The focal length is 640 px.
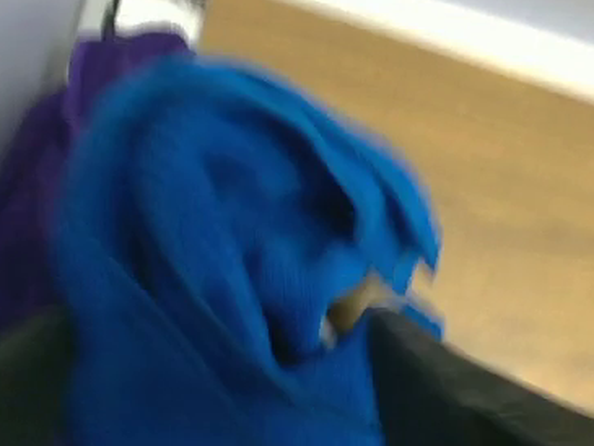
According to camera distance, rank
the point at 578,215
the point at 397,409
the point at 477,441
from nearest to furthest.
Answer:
the point at 477,441, the point at 397,409, the point at 578,215

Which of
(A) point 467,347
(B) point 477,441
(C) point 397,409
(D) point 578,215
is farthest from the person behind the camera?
(D) point 578,215

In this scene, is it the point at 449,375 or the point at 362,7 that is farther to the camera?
the point at 362,7

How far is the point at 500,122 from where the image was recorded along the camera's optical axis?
326mm

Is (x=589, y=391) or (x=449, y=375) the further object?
(x=589, y=391)

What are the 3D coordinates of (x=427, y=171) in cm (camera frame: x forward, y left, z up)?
(31.0, -6.1, 2.4)

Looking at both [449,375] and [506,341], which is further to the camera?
[506,341]

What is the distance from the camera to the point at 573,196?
1.094 ft

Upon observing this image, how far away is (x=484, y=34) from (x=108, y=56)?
0.629ft

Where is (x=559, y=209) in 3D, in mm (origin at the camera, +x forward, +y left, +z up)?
(330, -130, 7)

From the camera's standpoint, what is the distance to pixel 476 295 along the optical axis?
0.309 meters

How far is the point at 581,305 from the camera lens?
1.070ft

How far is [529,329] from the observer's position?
1.034 ft

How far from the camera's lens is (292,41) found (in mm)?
298

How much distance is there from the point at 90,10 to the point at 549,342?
0.868ft

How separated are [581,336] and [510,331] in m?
0.041

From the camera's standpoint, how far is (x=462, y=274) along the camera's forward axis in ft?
1.010

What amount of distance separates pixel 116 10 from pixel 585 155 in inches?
9.53

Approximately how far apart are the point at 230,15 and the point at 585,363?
23.9 cm

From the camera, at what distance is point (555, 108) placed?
0.338 m

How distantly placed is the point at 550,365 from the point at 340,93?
165mm

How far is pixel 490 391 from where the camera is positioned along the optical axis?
93 millimetres

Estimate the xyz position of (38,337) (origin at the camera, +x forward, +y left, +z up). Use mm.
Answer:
(122, 52, -23)
